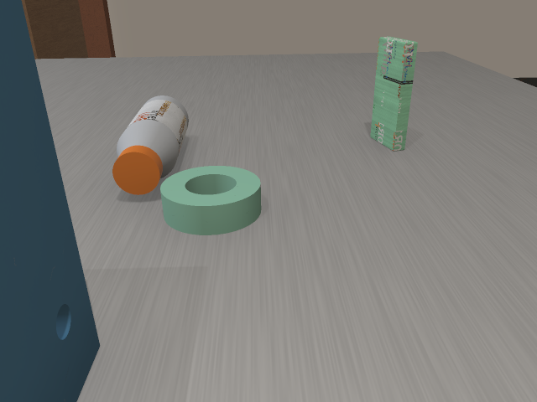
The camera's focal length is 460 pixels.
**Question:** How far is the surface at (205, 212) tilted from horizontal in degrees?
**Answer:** 90 degrees

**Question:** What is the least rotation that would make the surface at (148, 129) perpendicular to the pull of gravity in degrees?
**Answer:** 22 degrees

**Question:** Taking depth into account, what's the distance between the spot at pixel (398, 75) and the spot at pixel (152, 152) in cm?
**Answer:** 20.3 cm

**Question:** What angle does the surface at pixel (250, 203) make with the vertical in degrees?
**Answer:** 0 degrees

